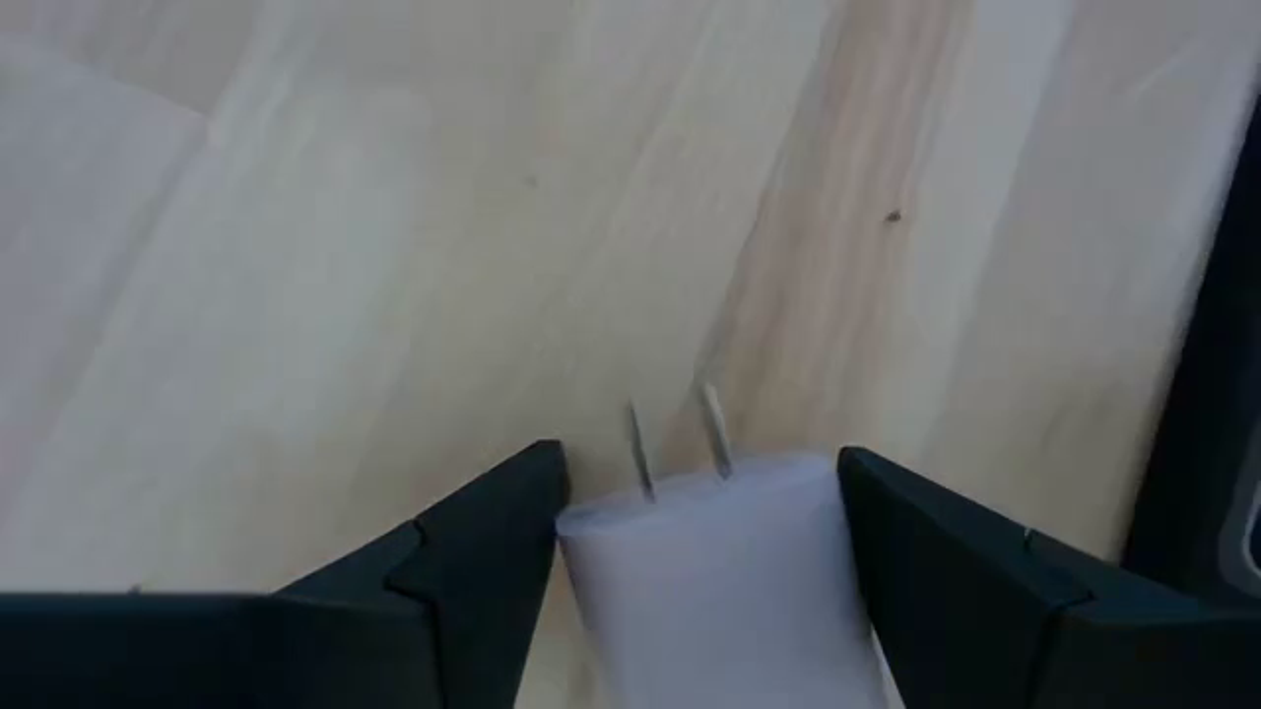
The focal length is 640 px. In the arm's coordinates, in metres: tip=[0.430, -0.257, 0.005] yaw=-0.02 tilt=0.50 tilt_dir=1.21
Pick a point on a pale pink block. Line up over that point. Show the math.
Pale pink block: pixel (720, 562)
Where the gripper would land: (695, 472)
Gap right in the image ≈ -0.003 m
Gap up in the image ≈ -0.010 m
Image right, in the arm's axes = (cos(yaw), sin(yaw)) = (cos(-0.02), sin(-0.02)) = (1.000, -0.020)
Image up, in the arm's axes = (-sin(yaw), cos(yaw)) = (0.020, 1.000)
Move = gap right × image right + gap up × image up = -0.003 × (1.000, -0.020) + (-0.010) × (0.020, 1.000) = (-0.003, -0.010) m
New position = tip + move = (0.430, -0.257) + (-0.003, -0.010) = (0.427, -0.267) m
Distance to move = √((-0.003)² + (-0.010)²) = 0.010 m
Lined up before moving (within 0.02 m)? 0.010 < 0.02, so yes
